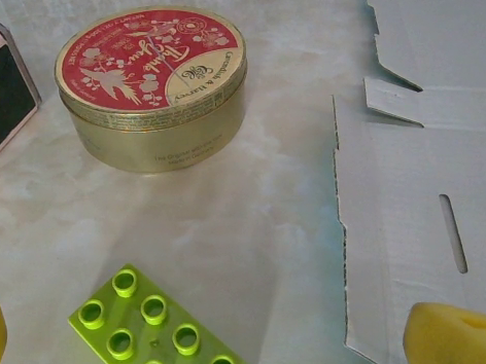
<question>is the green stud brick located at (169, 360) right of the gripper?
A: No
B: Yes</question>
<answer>A</answer>
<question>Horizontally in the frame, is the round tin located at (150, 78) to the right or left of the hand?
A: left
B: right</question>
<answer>A</answer>
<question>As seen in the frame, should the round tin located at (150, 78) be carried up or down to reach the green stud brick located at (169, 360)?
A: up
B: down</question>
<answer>B</answer>
